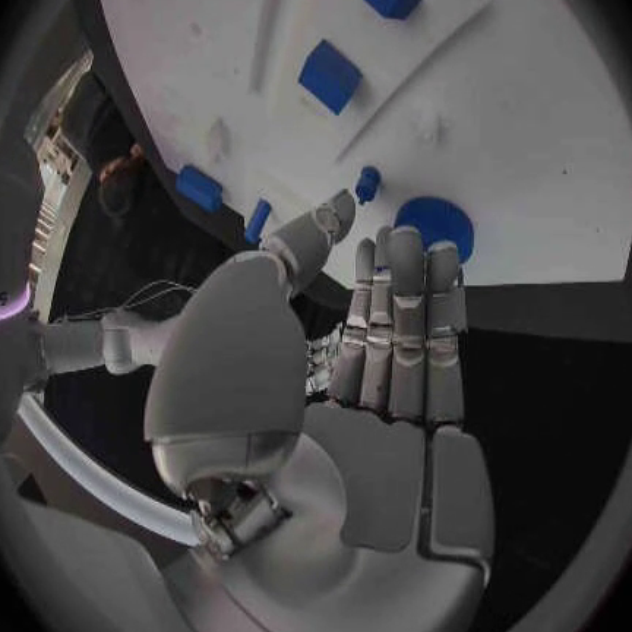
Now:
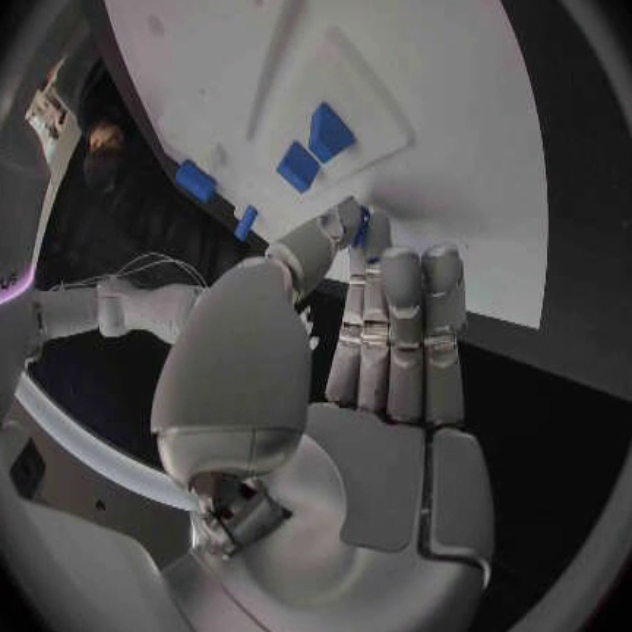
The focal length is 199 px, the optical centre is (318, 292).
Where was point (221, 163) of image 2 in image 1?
[225, 152]
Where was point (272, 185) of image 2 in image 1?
[288, 156]
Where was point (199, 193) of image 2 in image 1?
[203, 201]
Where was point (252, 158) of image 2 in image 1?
[260, 122]
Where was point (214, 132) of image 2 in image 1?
[212, 100]
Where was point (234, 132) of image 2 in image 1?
[236, 83]
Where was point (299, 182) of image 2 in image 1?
[335, 89]
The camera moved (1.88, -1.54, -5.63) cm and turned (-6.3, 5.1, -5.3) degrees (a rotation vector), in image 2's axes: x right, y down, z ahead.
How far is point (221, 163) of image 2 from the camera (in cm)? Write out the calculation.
Match in image 1: (225, 152)
Lens distortion: too large to triangulate
Depth by eye ~ 19.9 cm
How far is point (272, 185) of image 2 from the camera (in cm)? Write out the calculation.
Match in image 1: (288, 156)
Lens distortion: too large to triangulate
Depth by eye ~ 18.1 cm
